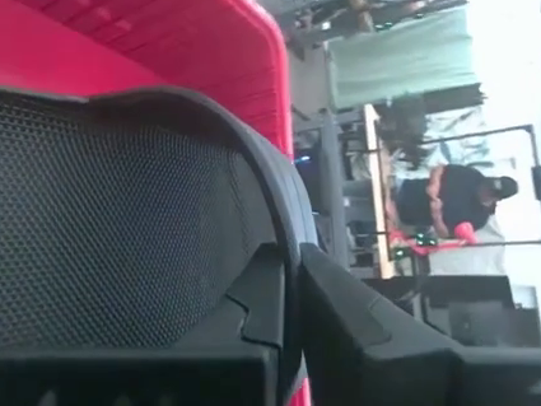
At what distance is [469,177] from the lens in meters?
3.14

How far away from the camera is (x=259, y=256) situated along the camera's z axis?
9.6 cm

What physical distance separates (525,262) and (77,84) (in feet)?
13.10

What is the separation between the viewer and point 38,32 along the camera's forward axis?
1.498 ft

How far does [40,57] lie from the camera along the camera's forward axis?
0.46 meters

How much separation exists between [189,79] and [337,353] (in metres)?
0.63

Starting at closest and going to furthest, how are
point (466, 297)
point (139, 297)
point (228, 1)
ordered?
point (139, 297) → point (228, 1) → point (466, 297)

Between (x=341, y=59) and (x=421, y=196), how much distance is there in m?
2.02

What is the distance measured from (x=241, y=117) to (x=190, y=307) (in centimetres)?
49.4

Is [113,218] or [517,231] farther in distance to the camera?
[517,231]

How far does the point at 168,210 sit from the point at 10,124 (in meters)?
0.05

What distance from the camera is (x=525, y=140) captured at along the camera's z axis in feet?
11.79

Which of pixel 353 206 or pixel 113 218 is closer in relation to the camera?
pixel 113 218

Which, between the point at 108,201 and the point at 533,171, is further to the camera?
the point at 533,171

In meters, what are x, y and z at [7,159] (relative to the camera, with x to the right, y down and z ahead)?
(-0.067, -0.011, 0.099)

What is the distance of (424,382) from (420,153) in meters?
4.01

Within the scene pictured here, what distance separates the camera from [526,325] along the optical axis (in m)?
3.25

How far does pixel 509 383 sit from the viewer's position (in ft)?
0.12

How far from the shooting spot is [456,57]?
4194 mm

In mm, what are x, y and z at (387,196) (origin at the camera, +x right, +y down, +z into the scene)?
(906, -50, 3310)

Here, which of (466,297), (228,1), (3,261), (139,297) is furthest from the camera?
(466,297)

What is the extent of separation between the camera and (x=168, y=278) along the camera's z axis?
0.13 meters

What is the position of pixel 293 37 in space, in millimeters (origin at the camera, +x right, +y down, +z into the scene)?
(205, -1529, 3826)
